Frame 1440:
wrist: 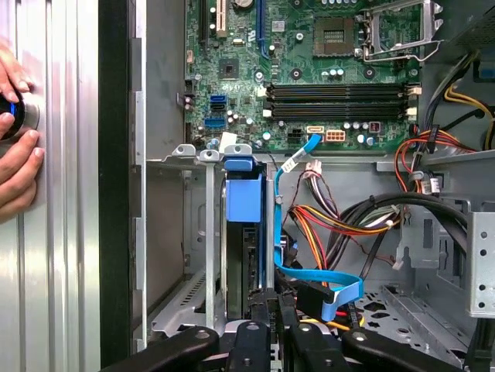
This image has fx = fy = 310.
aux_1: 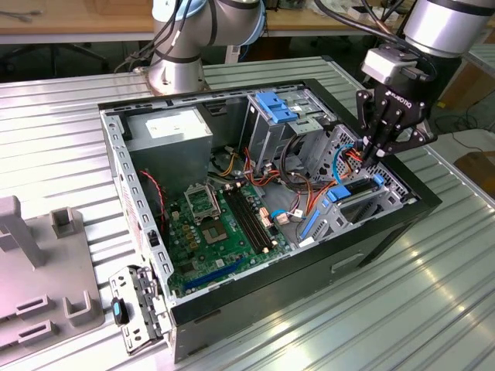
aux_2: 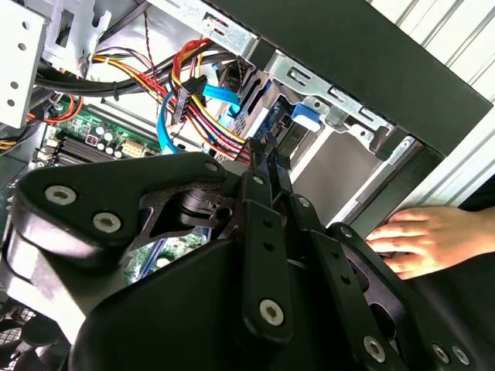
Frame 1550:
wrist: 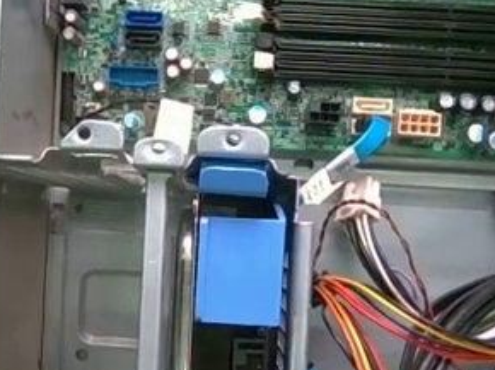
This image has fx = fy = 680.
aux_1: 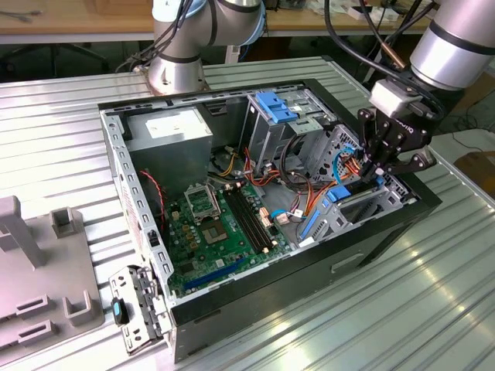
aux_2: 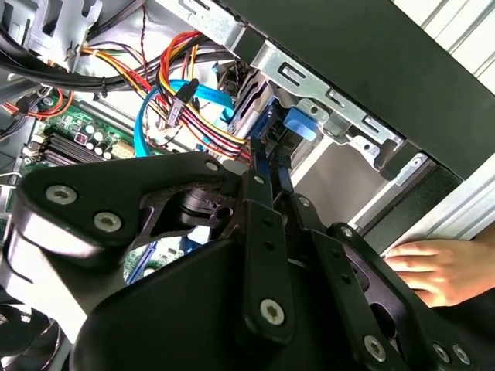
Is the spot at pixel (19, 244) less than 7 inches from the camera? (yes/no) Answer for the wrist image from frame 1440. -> no
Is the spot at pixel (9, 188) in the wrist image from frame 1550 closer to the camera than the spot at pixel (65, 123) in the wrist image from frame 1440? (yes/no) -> yes
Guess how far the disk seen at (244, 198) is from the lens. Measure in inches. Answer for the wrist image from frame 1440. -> 7.5 inches
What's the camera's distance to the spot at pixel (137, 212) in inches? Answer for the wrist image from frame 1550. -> 12.5 inches
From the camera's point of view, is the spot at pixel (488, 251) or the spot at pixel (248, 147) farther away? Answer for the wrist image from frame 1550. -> the spot at pixel (488, 251)
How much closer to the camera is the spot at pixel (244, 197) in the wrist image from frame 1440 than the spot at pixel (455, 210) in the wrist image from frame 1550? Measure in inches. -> 5.1 inches
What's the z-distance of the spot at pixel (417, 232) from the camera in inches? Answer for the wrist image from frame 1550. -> 12.6 inches
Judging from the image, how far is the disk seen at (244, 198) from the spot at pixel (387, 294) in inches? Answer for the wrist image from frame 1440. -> 8.3 inches
